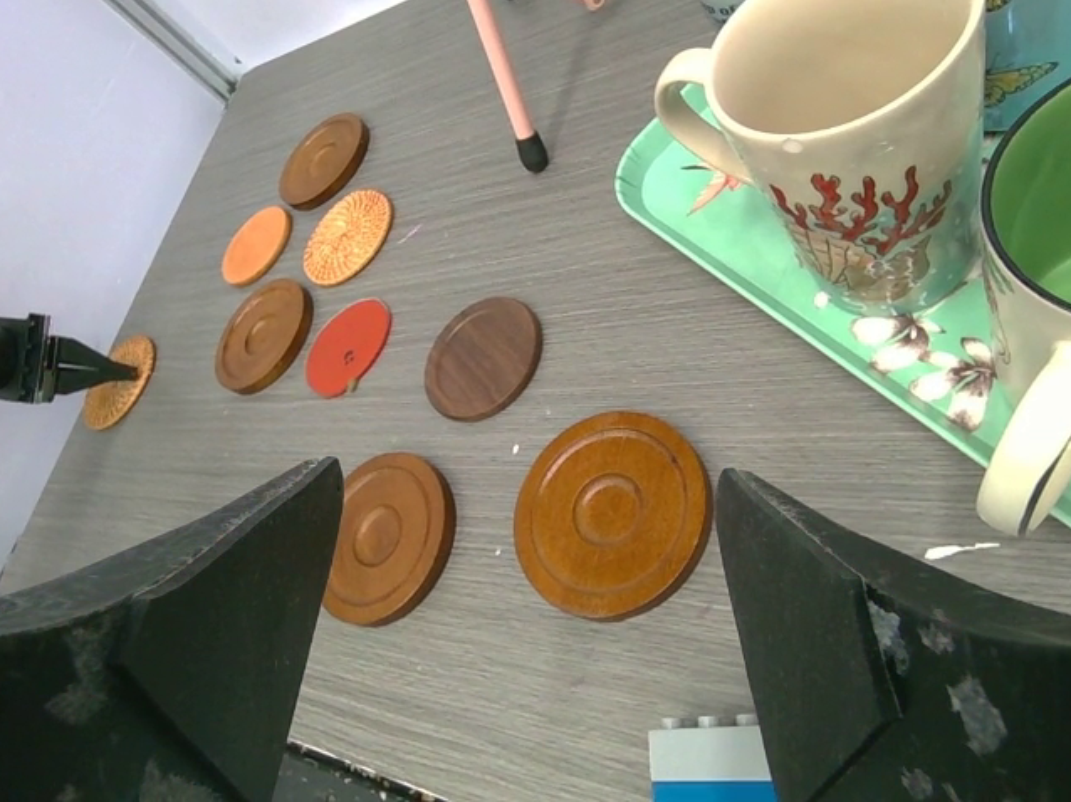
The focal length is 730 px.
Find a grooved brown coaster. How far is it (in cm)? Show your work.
Location: (485, 353)
Edge pixels: (435, 408), (531, 312)
Apparent size = √((531 − 435)² + (408 − 312)²) = 136 px
True size ≈ 8.9 cm
Depth = focal length × true size ÷ apparent size = 730 × 8.9 ÷ 136 = 47.8 cm
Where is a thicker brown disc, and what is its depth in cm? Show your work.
Location: (267, 328)
Edge pixels: (233, 391), (294, 281)
Apparent size = √((294 − 233)² + (391 − 281)²) = 126 px
True size ≈ 10.8 cm
Depth = focal length × true size ÷ apparent size = 730 × 10.8 ÷ 126 = 62.6 cm
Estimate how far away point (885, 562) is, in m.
0.09
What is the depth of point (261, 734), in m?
0.11
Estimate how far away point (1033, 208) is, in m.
0.26
